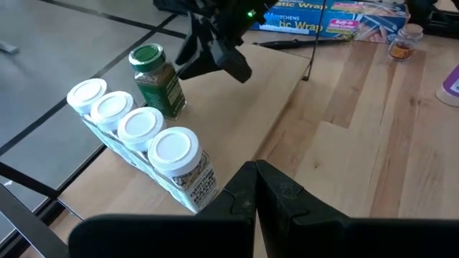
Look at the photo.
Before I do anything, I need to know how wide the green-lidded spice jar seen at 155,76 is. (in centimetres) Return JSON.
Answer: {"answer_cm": 5.2}
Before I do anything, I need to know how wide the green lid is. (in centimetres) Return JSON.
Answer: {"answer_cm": 4.2}
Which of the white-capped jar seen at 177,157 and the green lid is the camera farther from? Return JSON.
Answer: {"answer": "green lid"}
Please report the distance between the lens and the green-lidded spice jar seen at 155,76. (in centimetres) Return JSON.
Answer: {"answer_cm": 29.5}
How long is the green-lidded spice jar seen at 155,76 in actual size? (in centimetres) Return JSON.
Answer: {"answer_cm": 11.3}
